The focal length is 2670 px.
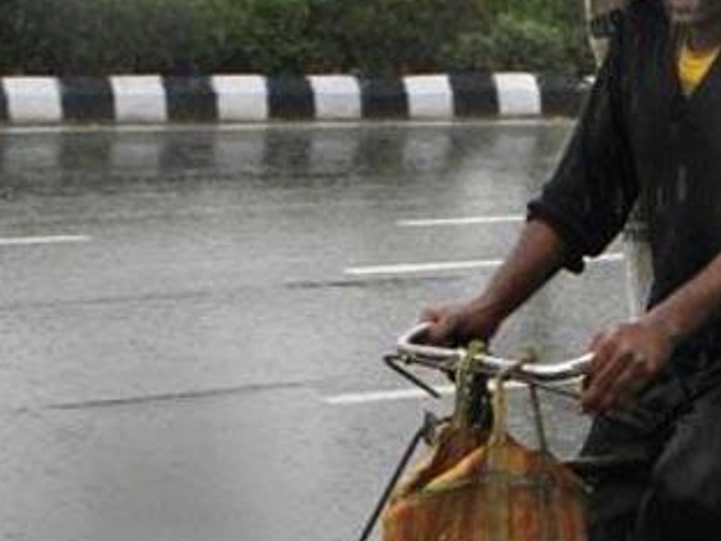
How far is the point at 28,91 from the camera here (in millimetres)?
17248

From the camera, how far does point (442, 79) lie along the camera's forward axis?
18966mm

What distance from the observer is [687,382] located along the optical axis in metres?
3.93

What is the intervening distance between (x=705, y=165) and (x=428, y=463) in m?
0.66

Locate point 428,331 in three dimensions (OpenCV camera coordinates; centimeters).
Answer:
(10, 9, 387)

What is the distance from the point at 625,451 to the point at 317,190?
9.95m

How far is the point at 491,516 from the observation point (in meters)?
3.56

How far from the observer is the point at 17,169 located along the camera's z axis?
46.8 ft

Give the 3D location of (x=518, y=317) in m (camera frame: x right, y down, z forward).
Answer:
(0.60, 0.18, 10.14)

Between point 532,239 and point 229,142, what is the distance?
12.1 m

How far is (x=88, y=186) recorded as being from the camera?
44.9 feet

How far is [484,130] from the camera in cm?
1778

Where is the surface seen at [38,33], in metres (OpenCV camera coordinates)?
(-2.11, -1.56, 17.91)

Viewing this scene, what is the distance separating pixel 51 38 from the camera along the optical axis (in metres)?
17.9

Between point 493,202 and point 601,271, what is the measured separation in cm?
238

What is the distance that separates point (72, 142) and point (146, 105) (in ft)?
5.95

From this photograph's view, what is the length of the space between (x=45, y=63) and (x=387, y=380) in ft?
31.4

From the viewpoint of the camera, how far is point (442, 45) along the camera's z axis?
19.5m
